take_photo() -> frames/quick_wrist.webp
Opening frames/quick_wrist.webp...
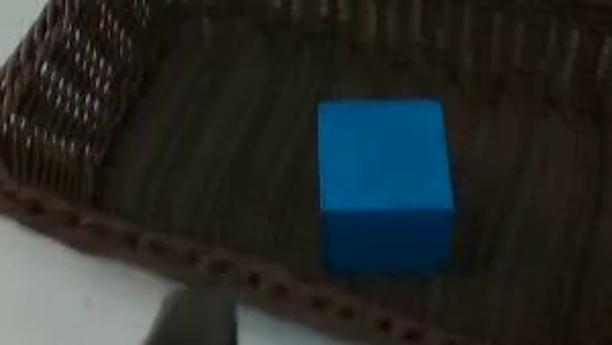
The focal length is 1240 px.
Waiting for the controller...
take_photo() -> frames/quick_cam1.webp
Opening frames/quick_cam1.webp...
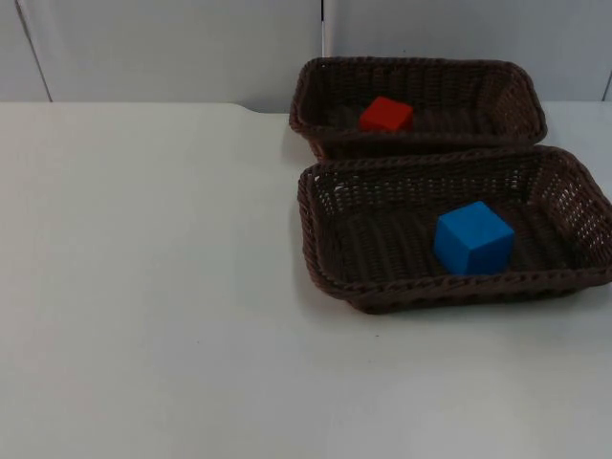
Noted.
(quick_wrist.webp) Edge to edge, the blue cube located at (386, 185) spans 5.1 centimetres.
